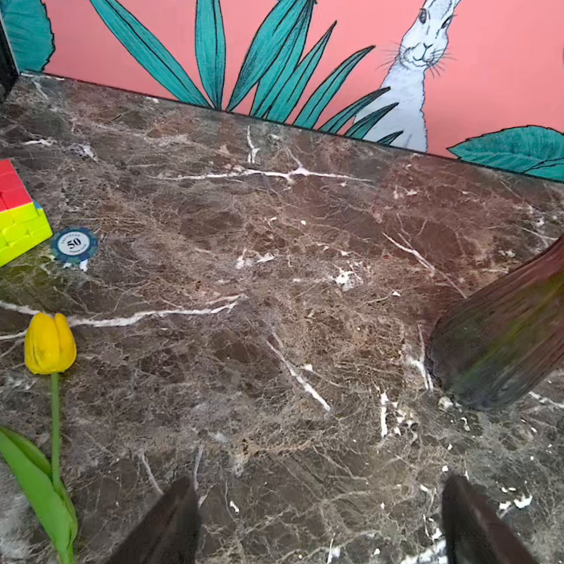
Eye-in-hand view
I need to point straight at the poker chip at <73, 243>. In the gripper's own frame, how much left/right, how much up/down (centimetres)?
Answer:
Left: 23.3 cm, down: 6.0 cm.
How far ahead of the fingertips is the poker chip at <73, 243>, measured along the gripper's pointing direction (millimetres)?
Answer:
288 mm.
